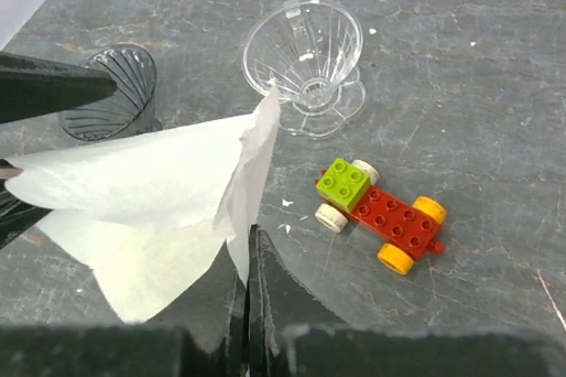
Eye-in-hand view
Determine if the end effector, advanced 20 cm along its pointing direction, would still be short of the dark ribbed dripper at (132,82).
yep

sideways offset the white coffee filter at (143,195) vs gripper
3.0 cm to the left

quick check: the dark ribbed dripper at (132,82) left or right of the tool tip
left

